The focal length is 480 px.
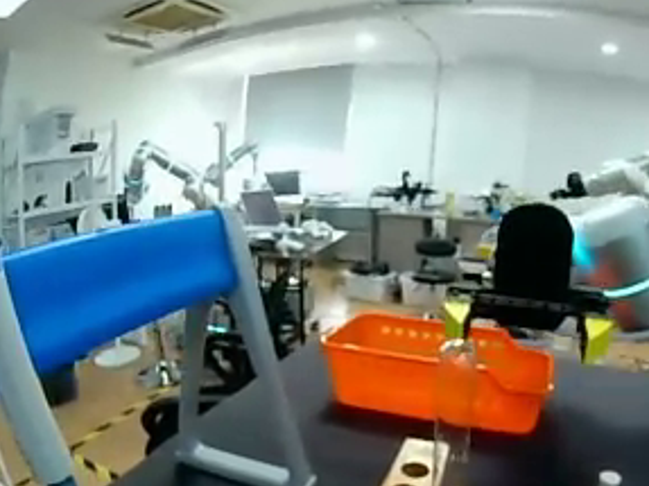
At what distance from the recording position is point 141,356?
2.933 meters

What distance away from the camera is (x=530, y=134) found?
4888 millimetres

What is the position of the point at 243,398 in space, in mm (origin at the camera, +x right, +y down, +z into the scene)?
(-118, 207, 633)

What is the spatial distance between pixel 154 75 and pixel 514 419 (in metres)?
5.890

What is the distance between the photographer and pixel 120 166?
5080 mm

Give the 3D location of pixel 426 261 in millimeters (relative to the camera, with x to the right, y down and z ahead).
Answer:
(864, 151, 4044)

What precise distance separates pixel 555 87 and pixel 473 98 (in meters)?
0.920

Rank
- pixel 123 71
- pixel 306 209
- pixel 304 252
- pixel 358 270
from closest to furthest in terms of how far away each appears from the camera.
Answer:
1. pixel 304 252
2. pixel 358 270
3. pixel 123 71
4. pixel 306 209

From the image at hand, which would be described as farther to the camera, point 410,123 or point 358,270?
point 410,123

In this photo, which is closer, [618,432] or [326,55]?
[618,432]

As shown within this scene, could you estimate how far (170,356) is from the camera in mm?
2908

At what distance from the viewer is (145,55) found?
495.4 cm

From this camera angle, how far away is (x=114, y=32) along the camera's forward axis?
399.3 cm

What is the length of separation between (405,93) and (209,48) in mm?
2332

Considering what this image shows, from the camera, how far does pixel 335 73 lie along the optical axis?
593.5cm

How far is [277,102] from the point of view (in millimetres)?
6369

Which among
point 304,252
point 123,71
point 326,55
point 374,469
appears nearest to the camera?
point 374,469

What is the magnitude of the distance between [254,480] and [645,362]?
3.081 m

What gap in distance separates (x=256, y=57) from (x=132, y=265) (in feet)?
18.551

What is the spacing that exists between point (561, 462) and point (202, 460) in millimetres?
399

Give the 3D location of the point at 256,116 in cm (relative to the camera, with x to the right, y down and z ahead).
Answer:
(-99.9, -177.7, 653.5)

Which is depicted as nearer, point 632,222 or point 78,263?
point 78,263

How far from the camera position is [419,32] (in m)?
4.288
